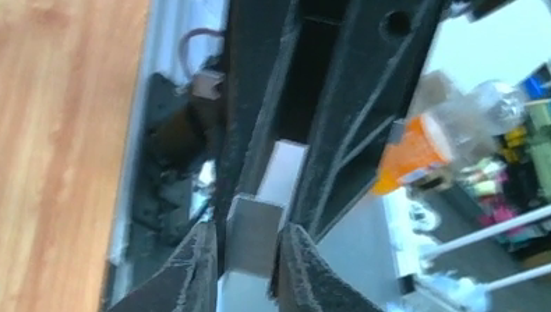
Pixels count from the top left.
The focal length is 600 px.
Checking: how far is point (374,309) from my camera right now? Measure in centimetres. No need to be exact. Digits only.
9
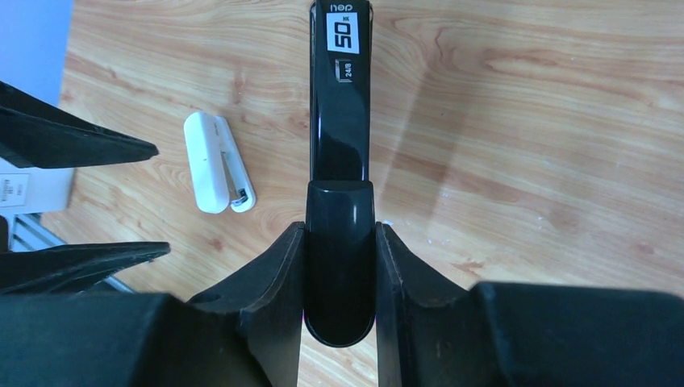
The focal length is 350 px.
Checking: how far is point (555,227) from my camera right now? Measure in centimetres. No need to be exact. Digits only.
25
